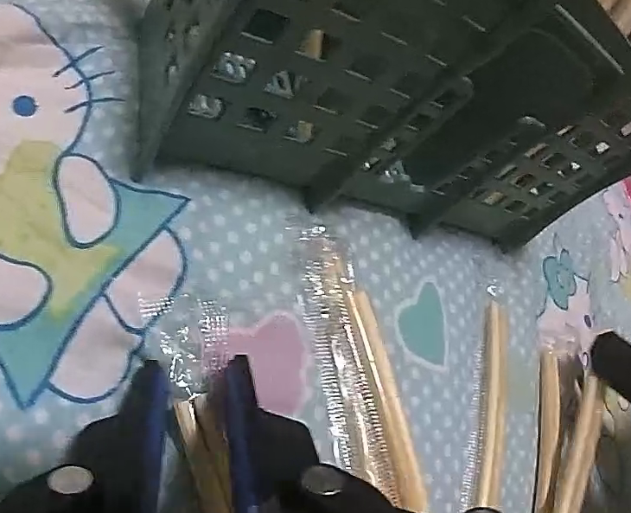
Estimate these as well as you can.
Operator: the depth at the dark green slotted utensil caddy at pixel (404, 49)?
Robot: ~11.9cm.
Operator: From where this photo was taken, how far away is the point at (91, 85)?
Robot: ~13.6cm.
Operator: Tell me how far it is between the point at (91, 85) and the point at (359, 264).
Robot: ~9.8cm.
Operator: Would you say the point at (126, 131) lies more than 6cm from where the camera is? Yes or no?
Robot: Yes.
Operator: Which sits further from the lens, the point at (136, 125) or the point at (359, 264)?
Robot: The point at (359, 264).
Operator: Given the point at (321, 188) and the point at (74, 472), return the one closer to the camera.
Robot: The point at (74, 472).
